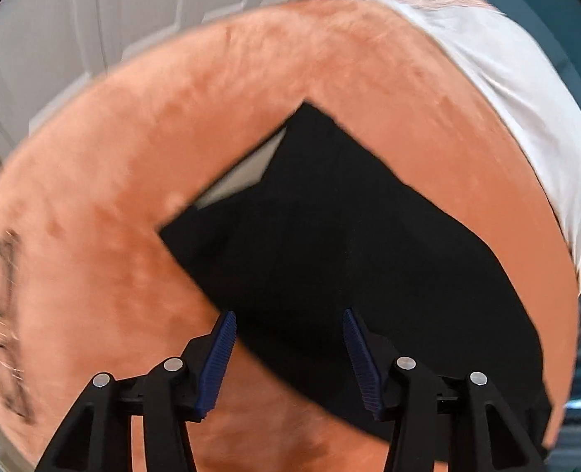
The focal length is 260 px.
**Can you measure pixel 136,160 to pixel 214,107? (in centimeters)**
8.1 cm.

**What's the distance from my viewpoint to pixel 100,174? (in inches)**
5.8 in.

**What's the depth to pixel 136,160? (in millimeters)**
161 mm.

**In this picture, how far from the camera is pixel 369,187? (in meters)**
0.226 m.

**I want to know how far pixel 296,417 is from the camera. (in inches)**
5.9 in.

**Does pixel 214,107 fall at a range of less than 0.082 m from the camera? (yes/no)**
No.

